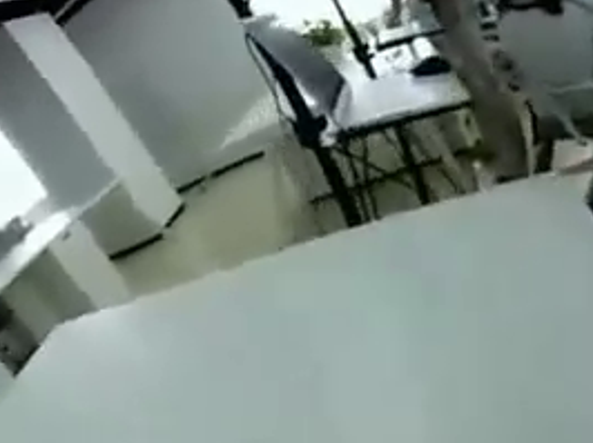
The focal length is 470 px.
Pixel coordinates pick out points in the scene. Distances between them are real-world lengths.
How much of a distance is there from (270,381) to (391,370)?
154 mm

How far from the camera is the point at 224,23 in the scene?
440.6 centimetres

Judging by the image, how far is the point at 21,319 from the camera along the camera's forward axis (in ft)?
9.534

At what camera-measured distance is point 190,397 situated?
0.585 meters

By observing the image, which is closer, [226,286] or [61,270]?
[226,286]

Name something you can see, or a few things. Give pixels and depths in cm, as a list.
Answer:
- white table (426, 412): 41.2 cm

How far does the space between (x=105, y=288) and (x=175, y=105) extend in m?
2.438

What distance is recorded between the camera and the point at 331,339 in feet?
1.897

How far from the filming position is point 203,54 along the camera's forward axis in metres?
4.543

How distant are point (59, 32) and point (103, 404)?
4548 mm

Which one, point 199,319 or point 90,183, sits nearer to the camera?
point 199,319

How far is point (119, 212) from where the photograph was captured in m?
4.083

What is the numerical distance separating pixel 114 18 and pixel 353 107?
444.0 centimetres

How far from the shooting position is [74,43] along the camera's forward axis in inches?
179.32

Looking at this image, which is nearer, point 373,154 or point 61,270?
point 61,270

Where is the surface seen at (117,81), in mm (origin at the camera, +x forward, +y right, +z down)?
(4690, -1782, -1583)

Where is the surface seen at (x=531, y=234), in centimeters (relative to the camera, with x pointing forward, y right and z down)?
(58.7, 32.2, -0.4)

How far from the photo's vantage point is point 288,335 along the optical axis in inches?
24.51
